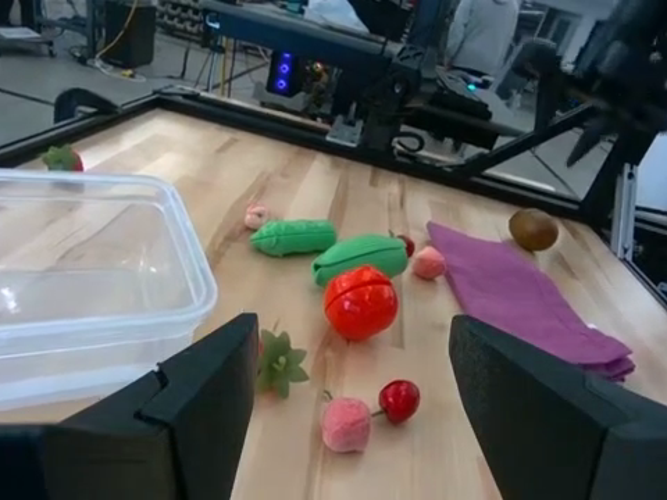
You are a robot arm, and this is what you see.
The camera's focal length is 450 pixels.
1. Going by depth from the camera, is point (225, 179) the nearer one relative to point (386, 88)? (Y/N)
Y
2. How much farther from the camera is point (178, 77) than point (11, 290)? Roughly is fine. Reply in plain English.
Close to 210 centimeters.
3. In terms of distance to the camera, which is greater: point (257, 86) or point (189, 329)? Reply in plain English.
point (257, 86)
